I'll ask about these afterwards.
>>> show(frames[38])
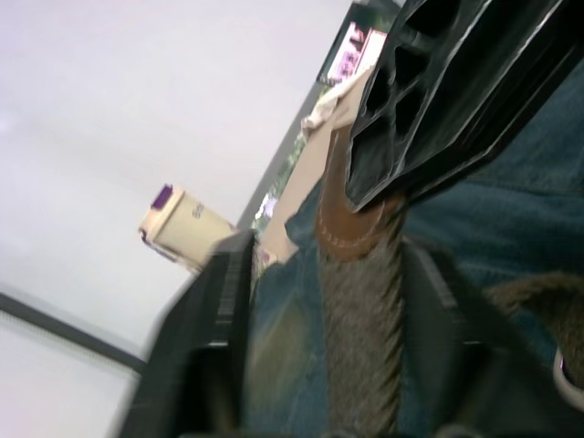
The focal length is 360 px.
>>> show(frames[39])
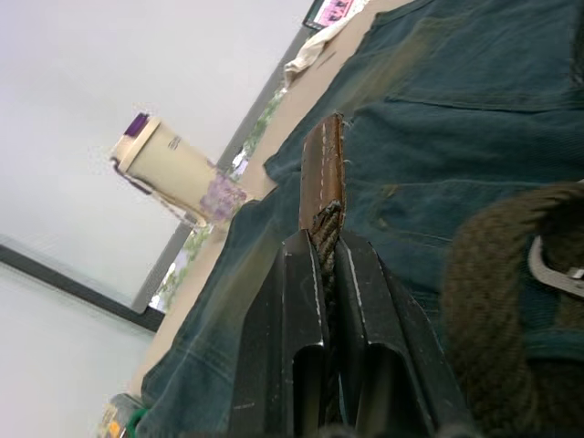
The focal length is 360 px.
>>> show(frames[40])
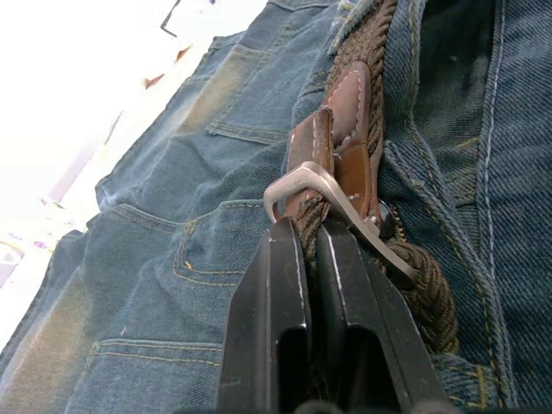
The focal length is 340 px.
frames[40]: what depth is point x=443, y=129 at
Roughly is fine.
125 mm

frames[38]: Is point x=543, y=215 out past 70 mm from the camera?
yes

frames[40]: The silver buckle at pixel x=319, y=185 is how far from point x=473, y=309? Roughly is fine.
52 mm

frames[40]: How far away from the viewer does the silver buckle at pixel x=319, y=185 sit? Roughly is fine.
91 mm

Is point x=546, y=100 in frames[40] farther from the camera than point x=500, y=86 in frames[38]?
yes

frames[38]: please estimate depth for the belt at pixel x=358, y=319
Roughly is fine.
89 mm

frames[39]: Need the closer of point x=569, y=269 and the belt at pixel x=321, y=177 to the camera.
the belt at pixel x=321, y=177

